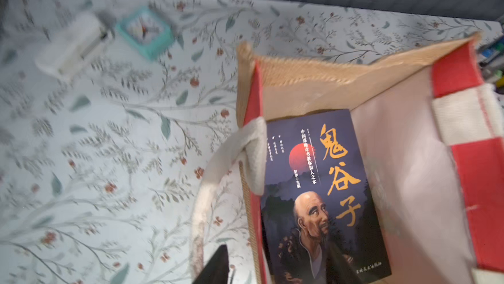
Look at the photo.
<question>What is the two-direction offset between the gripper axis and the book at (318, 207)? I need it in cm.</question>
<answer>right 5.0cm, then down 7.4cm</answer>
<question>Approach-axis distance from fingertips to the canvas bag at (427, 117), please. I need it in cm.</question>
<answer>10.7cm</answer>
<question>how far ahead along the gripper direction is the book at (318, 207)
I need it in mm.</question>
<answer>106mm</answer>
